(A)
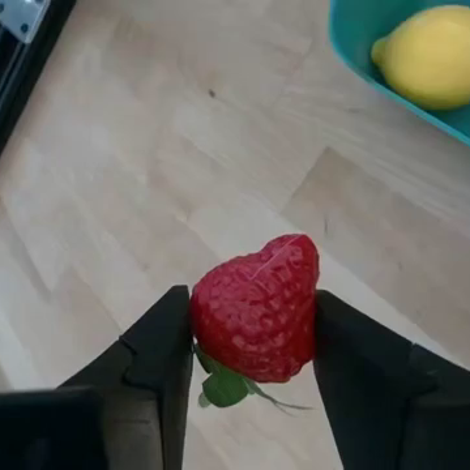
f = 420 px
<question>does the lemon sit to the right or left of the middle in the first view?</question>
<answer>Right.</answer>
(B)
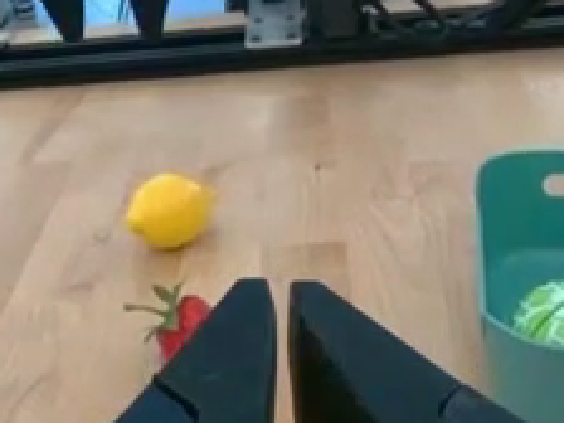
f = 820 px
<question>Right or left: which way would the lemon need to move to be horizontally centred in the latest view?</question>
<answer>Right.</answer>
